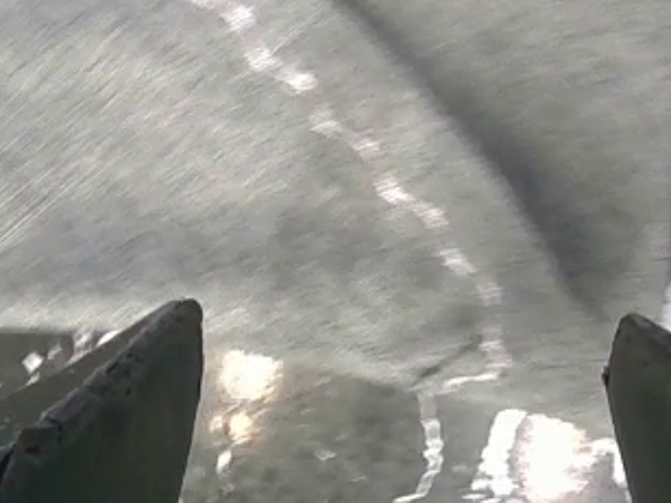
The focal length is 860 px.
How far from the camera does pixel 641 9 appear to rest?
0.195 metres

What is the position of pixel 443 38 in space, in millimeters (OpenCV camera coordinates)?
(27, -54, 212)

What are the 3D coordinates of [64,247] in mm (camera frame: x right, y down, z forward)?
(-72, -1, 235)

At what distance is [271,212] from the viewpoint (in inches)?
8.70

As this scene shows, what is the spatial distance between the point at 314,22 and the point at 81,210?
0.261 ft

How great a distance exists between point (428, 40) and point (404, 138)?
0.026m

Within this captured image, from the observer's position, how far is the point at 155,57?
224 millimetres

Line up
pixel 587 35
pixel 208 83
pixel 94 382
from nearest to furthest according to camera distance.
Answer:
pixel 94 382 → pixel 587 35 → pixel 208 83

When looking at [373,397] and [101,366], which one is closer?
[101,366]

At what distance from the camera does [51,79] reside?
22.9 centimetres

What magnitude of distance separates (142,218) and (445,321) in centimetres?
8.4

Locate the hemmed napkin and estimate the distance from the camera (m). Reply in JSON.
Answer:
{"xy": [245, 16], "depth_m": 0.221}

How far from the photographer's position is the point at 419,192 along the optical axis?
21.3 centimetres

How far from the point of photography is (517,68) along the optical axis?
208mm

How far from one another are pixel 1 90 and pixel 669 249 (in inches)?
6.98

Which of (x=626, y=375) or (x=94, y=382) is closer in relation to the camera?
(x=94, y=382)

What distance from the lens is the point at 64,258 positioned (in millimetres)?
235

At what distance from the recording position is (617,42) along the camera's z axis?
198 millimetres
